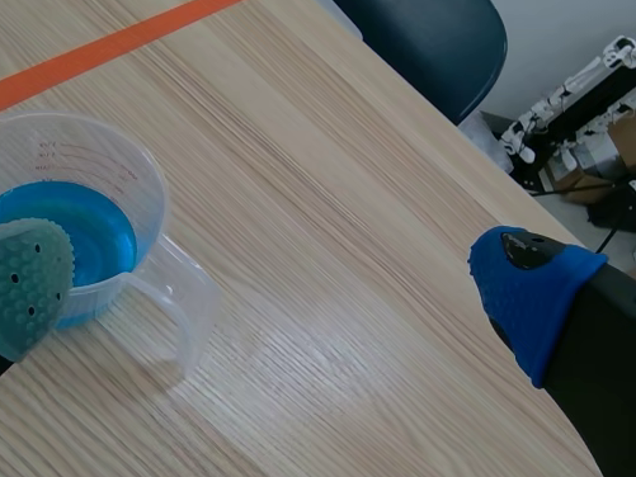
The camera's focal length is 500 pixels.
1. Quick one: the surface at (349,261) nearer the lens than the surface at (32,362)?
no
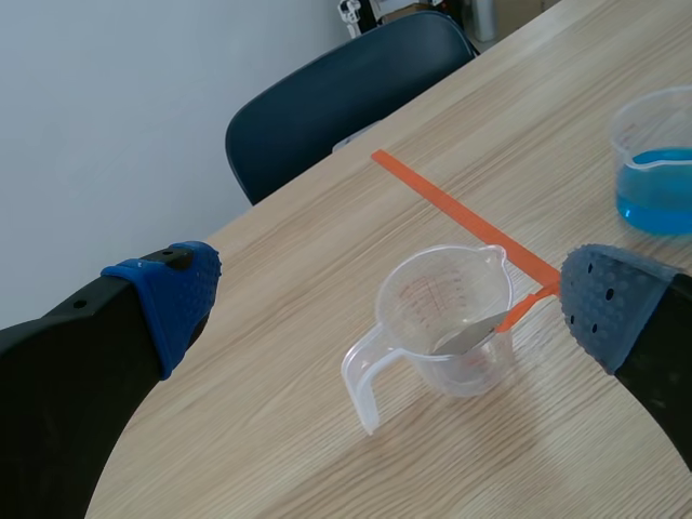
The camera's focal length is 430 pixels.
2. Quick one: the surface at (510,265) nearer the lens than the surface at (368,90)?
yes
